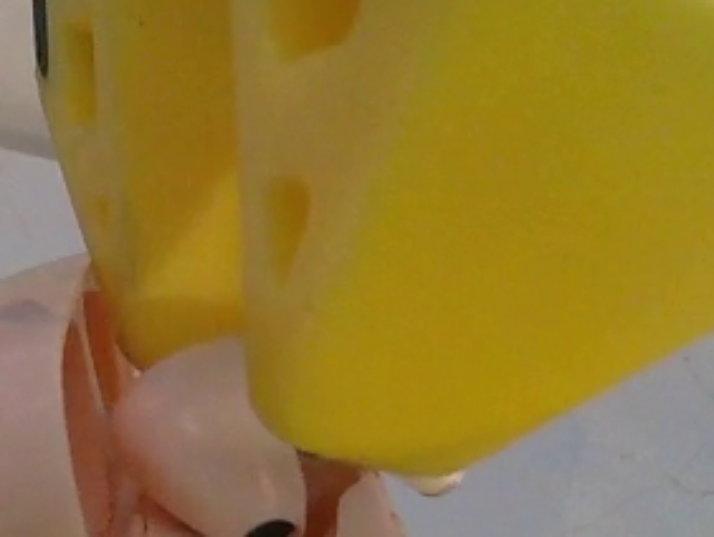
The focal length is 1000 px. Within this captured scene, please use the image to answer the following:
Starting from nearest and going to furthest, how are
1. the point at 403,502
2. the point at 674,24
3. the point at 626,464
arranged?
the point at 674,24, the point at 403,502, the point at 626,464

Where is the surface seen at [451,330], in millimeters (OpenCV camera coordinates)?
(5, 3, 52)

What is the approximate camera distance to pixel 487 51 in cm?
4.0

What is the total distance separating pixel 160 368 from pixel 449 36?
38 millimetres

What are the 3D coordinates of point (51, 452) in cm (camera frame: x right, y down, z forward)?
(-1.9, 1.2, 6.2)

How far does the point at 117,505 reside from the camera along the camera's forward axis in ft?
0.232

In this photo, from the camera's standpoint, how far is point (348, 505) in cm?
7.3

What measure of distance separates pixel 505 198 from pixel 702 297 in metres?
0.013

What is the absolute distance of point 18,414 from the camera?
0.062 m

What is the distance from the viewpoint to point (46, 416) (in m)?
0.062

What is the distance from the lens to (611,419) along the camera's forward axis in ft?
1.571

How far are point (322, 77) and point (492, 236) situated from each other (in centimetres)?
1.1

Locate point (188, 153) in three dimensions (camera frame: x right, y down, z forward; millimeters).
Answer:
(-13, -9, 74)

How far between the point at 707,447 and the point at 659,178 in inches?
18.19

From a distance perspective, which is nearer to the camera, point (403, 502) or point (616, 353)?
point (616, 353)

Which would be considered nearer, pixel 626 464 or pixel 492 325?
pixel 492 325

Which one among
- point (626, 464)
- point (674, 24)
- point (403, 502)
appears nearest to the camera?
point (674, 24)

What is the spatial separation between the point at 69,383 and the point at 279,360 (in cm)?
1.8

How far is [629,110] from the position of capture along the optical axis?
0.139ft

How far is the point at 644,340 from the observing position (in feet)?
0.175

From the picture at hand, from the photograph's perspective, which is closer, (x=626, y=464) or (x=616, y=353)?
(x=616, y=353)

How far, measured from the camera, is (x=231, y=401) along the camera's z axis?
68mm
